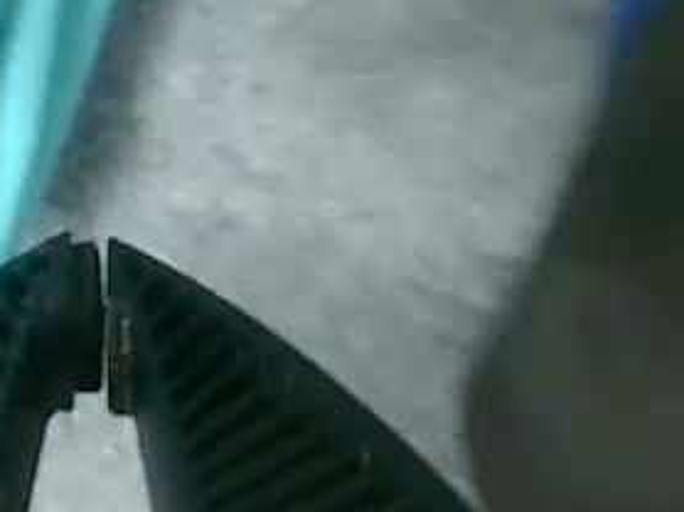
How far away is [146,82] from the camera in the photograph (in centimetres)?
14.8

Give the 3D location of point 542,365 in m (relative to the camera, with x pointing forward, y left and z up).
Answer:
(0.145, -0.024, -0.013)

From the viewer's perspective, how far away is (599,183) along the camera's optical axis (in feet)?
0.457

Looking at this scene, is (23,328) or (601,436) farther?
(601,436)

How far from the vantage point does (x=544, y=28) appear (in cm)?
14.9

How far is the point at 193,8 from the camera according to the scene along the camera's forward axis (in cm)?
14.3

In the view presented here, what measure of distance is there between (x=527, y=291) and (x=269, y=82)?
0.139 ft

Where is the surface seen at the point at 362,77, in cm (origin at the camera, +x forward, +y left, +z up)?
(15.1, -0.3, 2.4)

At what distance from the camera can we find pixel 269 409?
0.104m

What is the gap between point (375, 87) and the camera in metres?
0.152

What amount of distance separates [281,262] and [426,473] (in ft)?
0.234

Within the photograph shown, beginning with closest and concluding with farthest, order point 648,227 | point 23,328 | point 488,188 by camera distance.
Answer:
point 23,328 → point 648,227 → point 488,188

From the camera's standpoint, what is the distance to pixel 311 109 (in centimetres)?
15.3

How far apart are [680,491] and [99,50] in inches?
3.51

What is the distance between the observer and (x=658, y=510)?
5.70 inches

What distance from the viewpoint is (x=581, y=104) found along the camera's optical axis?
0.513 feet

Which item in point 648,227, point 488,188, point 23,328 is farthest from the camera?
point 488,188

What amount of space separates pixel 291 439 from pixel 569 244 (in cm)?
5.5

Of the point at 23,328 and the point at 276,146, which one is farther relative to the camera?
the point at 276,146

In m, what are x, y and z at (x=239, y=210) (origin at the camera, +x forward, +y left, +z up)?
(0.160, 0.014, 0.006)

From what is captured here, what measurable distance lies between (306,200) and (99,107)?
0.032m

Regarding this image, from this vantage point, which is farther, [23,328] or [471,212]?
[471,212]
